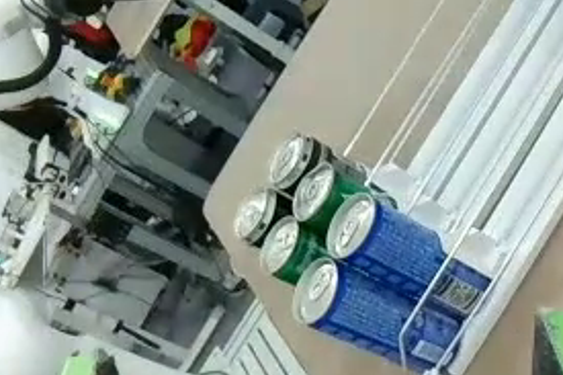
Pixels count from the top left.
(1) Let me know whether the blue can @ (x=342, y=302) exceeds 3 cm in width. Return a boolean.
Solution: true
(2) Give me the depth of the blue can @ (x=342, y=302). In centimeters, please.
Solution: approximately 51.4 cm
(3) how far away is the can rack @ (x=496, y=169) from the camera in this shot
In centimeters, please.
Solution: approximately 65.5 cm
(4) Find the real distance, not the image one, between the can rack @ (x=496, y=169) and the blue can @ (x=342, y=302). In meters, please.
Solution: approximately 0.211 m
